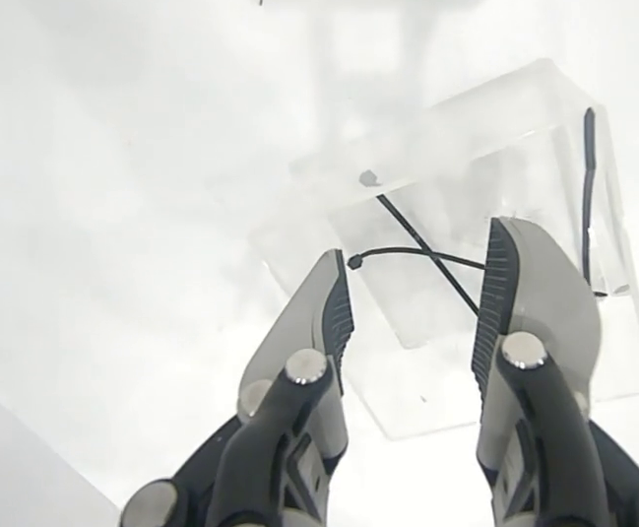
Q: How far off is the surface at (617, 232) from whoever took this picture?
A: 13.4 cm
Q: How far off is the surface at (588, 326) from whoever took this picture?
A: 8.2 cm
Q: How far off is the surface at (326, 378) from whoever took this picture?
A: 8.6 cm
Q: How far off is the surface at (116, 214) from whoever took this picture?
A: 18.3 cm
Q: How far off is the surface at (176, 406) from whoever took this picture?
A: 24.6 cm
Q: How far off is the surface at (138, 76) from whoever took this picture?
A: 15.0 cm
